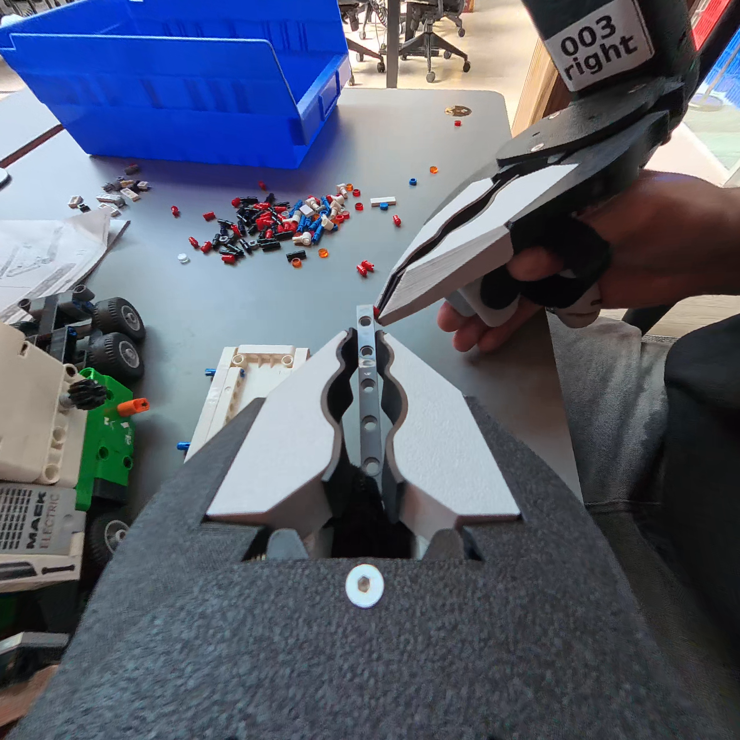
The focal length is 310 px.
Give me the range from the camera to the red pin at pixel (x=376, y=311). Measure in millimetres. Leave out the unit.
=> 150
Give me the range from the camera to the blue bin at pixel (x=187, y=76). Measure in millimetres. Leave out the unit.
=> 279
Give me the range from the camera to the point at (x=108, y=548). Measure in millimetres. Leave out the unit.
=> 132
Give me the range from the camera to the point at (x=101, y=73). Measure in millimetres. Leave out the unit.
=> 290
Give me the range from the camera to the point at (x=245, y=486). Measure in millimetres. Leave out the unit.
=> 70
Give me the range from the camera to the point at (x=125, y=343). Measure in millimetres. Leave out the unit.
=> 195
